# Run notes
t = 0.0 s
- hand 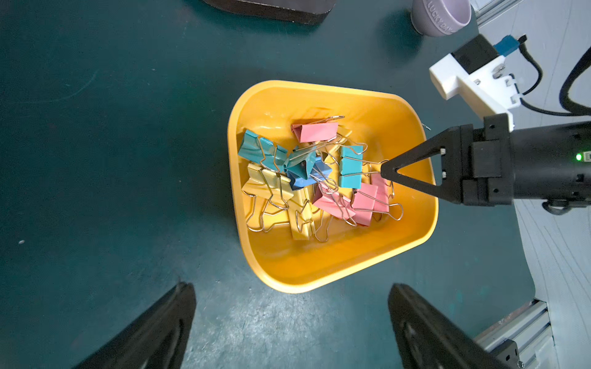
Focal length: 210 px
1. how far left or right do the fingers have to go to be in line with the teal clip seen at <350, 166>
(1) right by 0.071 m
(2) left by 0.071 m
(1) right by 0.071 m
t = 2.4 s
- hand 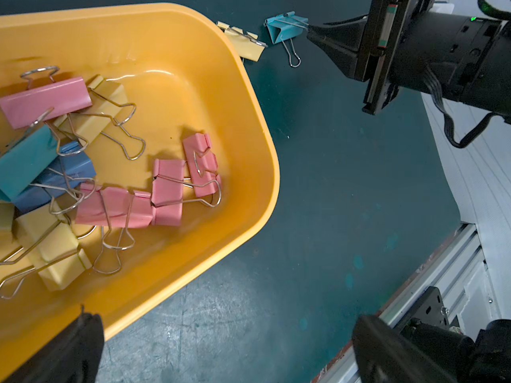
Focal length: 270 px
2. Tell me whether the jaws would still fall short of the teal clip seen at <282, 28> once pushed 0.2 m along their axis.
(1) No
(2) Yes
(2) Yes
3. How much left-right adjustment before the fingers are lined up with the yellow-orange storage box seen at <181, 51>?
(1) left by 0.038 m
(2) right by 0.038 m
(1) left by 0.038 m
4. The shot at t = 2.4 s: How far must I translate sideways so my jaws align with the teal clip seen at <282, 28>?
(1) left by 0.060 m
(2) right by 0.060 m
(2) right by 0.060 m
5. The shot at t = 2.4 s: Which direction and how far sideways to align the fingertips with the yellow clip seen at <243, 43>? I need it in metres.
right by 0.015 m
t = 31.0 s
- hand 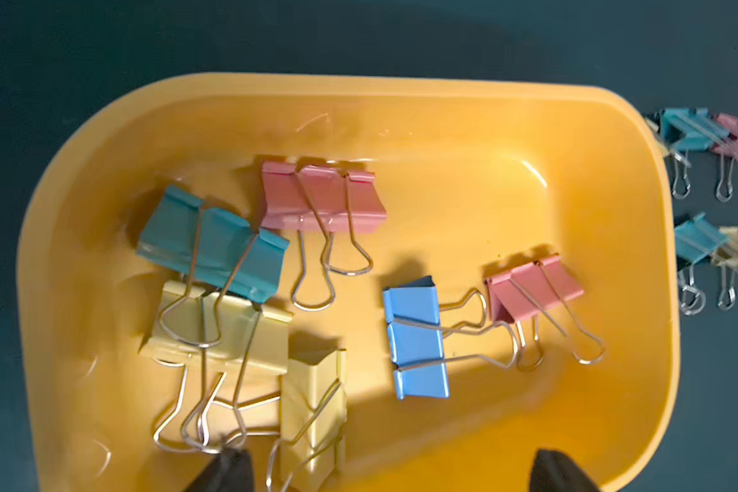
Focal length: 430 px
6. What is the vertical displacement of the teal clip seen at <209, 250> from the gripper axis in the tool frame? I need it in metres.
up by 0.011 m
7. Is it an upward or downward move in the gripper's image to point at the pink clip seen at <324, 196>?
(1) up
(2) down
(1) up
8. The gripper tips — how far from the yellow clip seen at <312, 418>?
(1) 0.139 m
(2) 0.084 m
(2) 0.084 m
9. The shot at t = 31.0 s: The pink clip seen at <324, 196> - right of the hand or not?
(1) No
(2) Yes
(1) No
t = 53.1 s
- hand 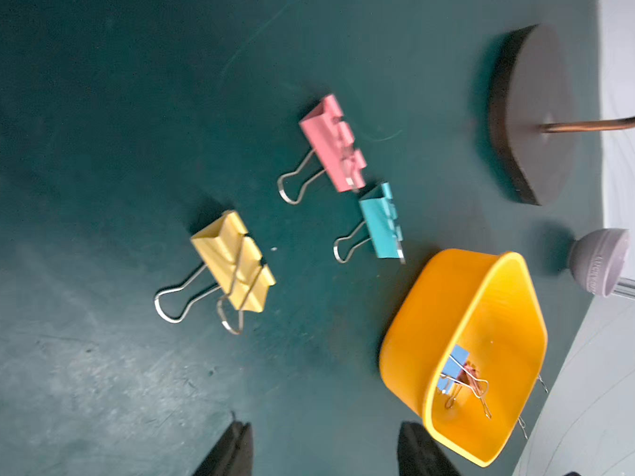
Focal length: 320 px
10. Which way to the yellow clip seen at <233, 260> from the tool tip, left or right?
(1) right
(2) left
(2) left
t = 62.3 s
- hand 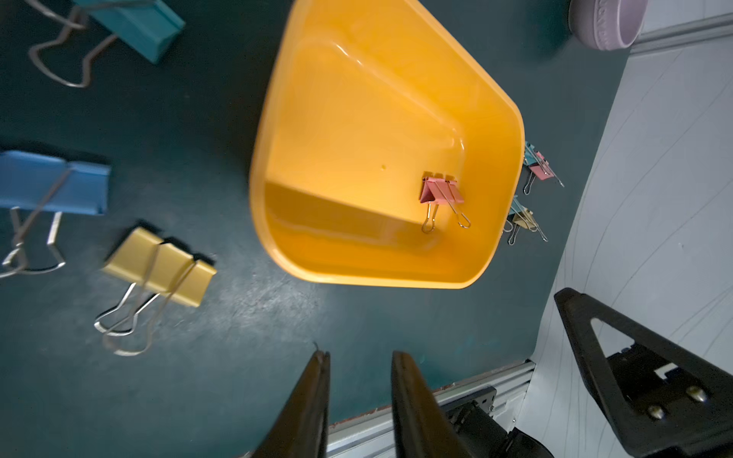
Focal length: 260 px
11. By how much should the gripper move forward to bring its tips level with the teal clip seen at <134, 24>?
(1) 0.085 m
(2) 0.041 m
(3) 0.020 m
(1) 0.085 m
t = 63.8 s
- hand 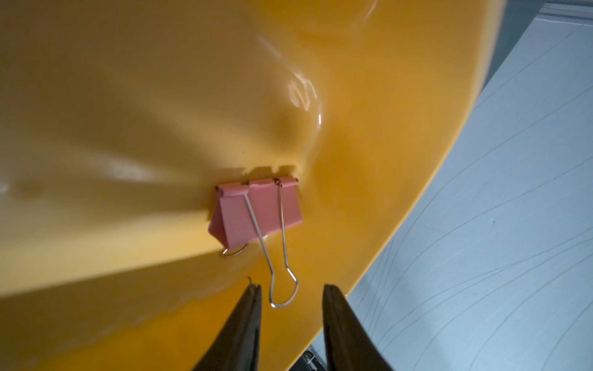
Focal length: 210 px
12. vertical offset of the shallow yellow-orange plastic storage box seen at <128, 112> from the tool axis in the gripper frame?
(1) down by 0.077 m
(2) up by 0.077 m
(2) up by 0.077 m
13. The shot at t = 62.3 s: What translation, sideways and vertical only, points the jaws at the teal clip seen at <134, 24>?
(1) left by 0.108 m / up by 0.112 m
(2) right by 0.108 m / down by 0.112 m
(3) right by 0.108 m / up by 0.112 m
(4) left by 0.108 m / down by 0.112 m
(1) left by 0.108 m / up by 0.112 m
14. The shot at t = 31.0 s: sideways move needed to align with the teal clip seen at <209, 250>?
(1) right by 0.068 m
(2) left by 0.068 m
(2) left by 0.068 m
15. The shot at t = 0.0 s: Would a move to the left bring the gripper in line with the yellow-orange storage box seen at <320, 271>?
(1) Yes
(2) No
(2) No
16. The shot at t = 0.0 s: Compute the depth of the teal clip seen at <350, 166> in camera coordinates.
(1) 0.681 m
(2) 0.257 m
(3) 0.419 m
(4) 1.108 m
(2) 0.257 m
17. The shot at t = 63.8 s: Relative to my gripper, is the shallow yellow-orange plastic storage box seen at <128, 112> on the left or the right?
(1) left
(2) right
(1) left
